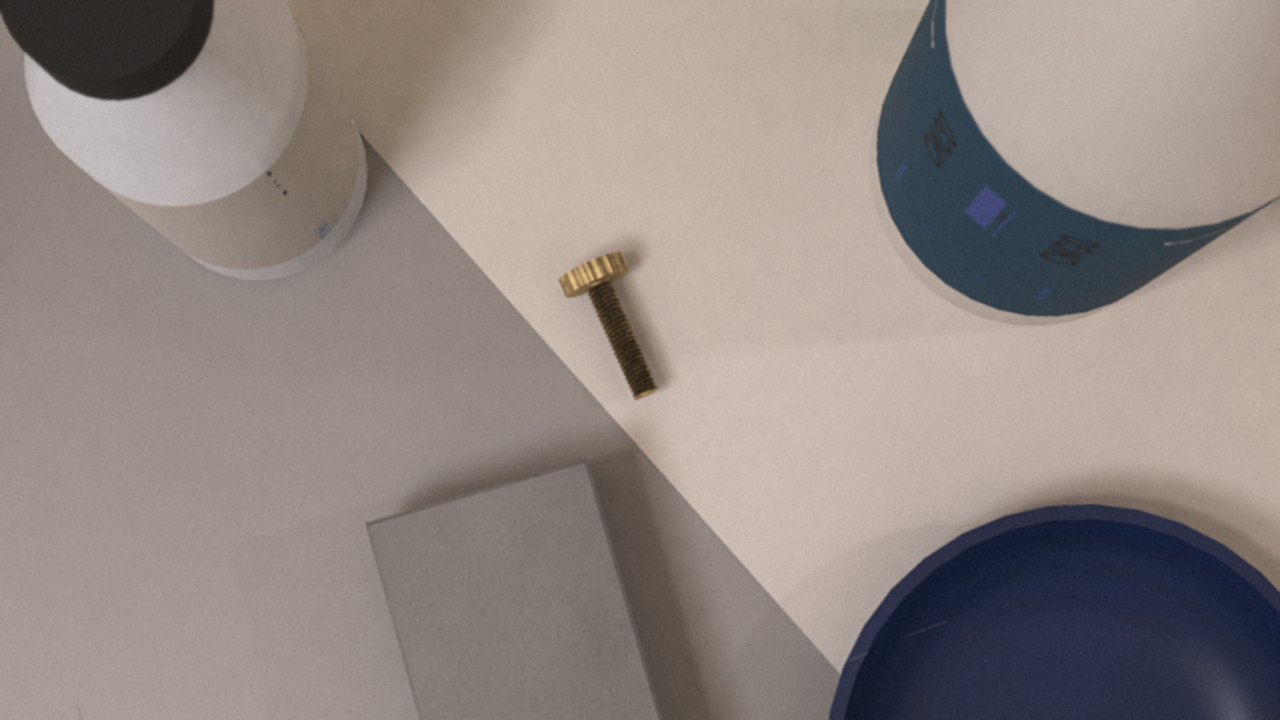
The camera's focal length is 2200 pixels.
(1) Tell me how far into the scene the bolt at column 612, row 316 sits, measured from the camera.
Options: 457 millimeters | 238 millimeters
Solution: 457 millimeters
(2) How far away from the viewer does pixel column 1001, row 667 sit?
Options: 1491 millimeters | 823 millimeters | 454 millimeters
Solution: 454 millimeters
(3) How far off is pixel column 293, row 356 from whoever took this picture?
Options: 890 millimeters | 466 millimeters
Solution: 466 millimeters
(4) For this image, determine the depth of pixel column 790, row 264.
Options: 160 millimeters | 228 millimeters | 327 millimeters | 468 millimeters
Solution: 468 millimeters
(5) Could you estimate how far pixel column 534, row 212 is from the camera?
Options: 988 millimeters | 222 millimeters | 469 millimeters | 106 millimeters
Solution: 469 millimeters
